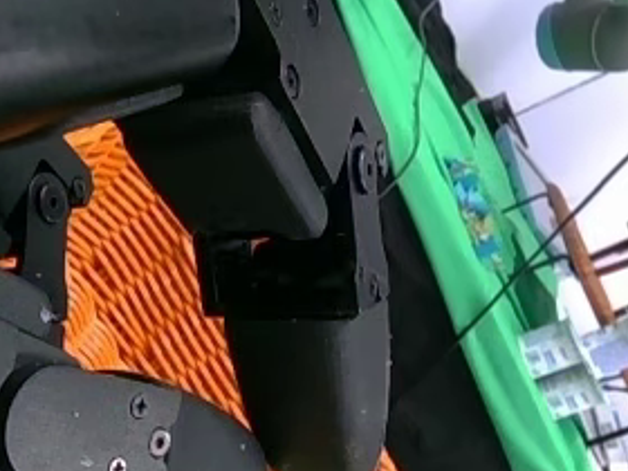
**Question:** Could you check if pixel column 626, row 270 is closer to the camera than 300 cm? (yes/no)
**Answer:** yes

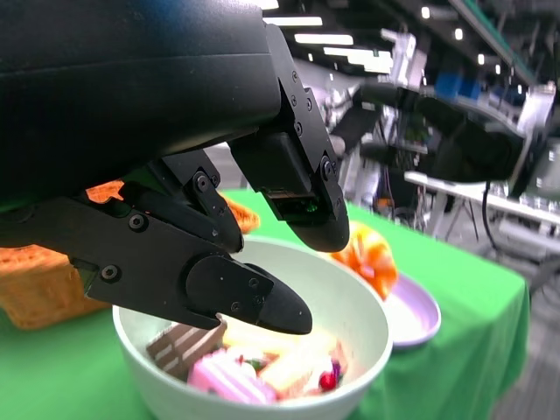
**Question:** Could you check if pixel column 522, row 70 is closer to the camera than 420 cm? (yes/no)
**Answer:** no

